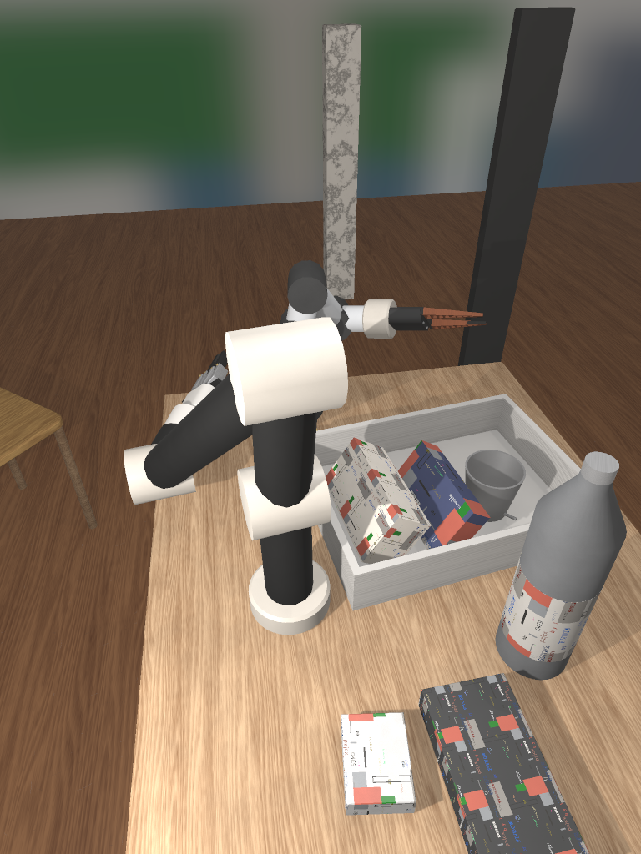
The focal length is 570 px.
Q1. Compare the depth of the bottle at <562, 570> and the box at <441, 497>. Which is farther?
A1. box

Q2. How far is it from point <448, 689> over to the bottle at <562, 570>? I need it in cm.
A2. 19.5

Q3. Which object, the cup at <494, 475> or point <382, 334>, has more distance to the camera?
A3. point <382, 334>

